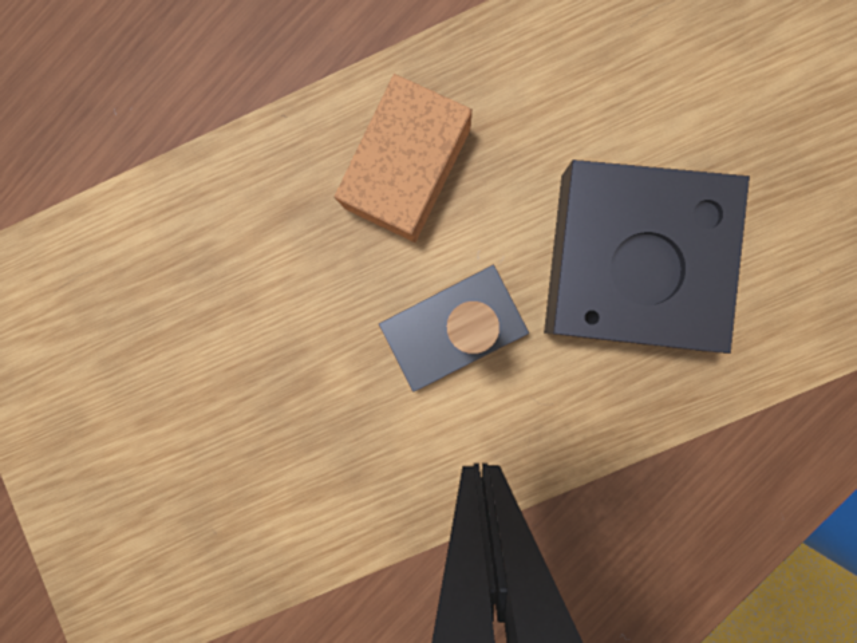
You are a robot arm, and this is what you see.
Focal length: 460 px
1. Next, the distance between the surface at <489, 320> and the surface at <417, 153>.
0.100 metres
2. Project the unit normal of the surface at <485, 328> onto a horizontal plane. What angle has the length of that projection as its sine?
0°
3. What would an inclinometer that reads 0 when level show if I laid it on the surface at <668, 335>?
0°
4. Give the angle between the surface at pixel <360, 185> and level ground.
0°
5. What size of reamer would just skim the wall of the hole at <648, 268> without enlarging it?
0.035 metres
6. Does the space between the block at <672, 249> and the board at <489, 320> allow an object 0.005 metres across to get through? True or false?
true
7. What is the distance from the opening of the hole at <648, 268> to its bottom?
0.005 metres
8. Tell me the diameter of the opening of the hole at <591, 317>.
0.007 metres
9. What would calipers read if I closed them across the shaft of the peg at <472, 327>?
0.020 metres
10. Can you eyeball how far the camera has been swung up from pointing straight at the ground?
3°
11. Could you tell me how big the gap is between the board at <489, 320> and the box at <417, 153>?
0.030 metres
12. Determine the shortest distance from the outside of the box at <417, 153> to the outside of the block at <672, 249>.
0.054 metres
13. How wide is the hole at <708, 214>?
0.014 metres
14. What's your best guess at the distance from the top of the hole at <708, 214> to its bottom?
0.004 metres
